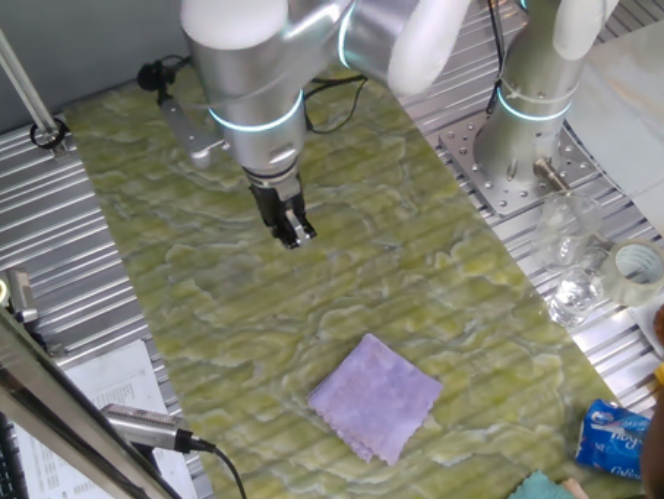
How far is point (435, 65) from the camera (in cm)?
66.1
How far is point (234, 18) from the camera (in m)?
0.565
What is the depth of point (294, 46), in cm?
62.9
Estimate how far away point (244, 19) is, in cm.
56.8
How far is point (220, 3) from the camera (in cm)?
56.0
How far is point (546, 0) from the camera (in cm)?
92.7
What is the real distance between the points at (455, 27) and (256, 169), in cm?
26.2
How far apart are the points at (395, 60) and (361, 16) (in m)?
0.053
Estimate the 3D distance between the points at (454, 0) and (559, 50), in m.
0.411
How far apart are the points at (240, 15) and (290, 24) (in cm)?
5.7
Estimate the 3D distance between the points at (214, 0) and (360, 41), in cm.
14.8
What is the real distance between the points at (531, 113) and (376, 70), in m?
0.519
